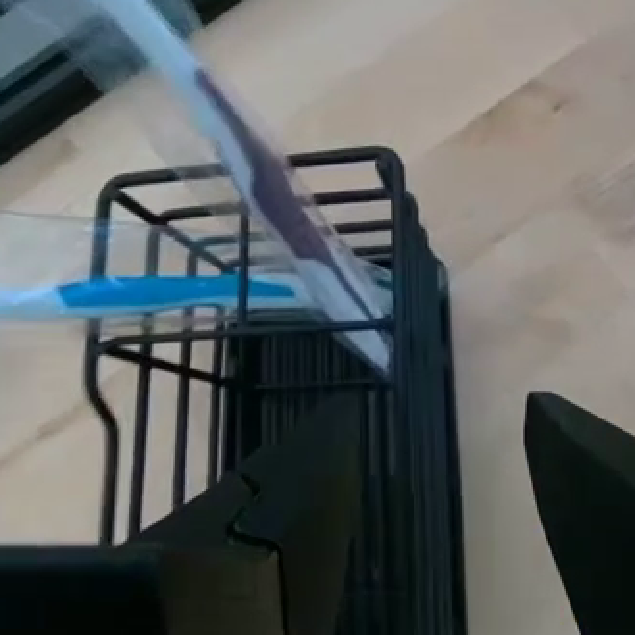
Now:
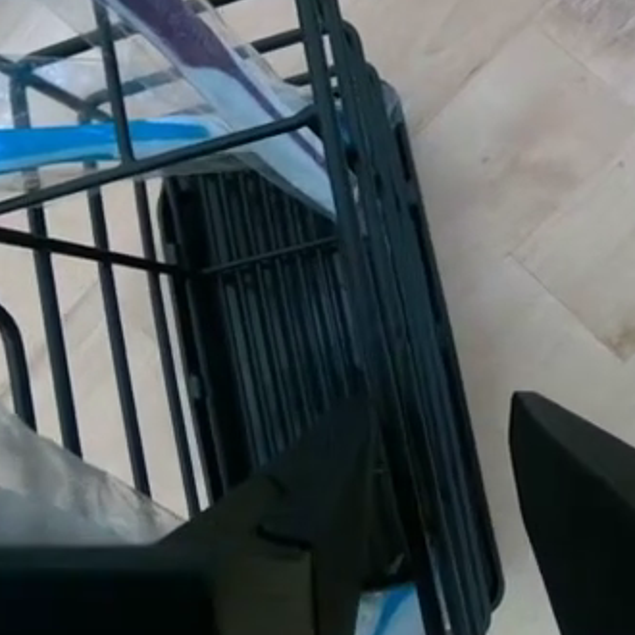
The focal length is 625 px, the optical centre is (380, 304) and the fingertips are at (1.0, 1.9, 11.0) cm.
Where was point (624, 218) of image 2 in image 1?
[608, 374]
